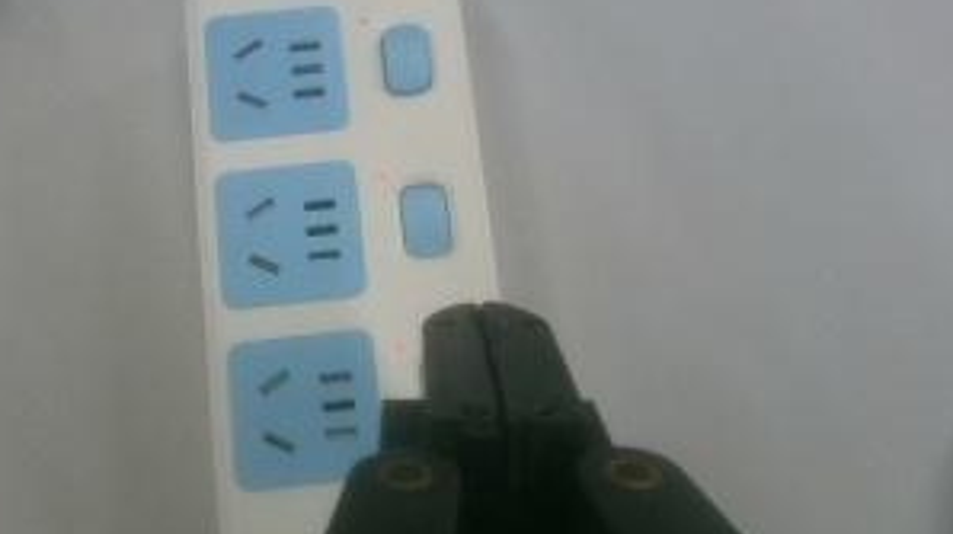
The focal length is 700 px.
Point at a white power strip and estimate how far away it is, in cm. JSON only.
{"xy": [346, 244], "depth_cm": 16.8}
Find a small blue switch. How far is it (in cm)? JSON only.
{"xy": [407, 59], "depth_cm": 17.6}
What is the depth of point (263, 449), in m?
0.16
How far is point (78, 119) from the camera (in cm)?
20.2
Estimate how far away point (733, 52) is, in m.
0.21
